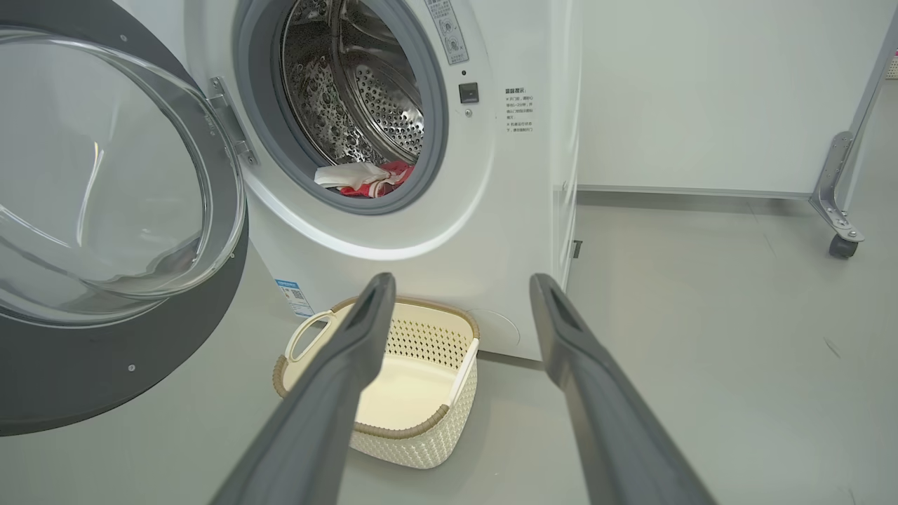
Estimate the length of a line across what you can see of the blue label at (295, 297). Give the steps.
Actual size ≈ 9.6 cm
Edges: (285, 280), (307, 317)
Size in pixels = sqrt((307 - 285)^2 + (317 - 280)^2) = 43 px
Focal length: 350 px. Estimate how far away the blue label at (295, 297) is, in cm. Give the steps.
Depth = focal length * actual size / size in pixels = 350 * 9.6 / 43 = 78.1 cm
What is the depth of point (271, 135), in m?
0.515
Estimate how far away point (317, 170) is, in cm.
56.3
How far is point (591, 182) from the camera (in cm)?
97.1
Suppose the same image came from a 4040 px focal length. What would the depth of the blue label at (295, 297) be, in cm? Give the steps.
Depth = focal length * actual size / size in pixels = 4040 * 9.6 / 43 = 902.0 cm
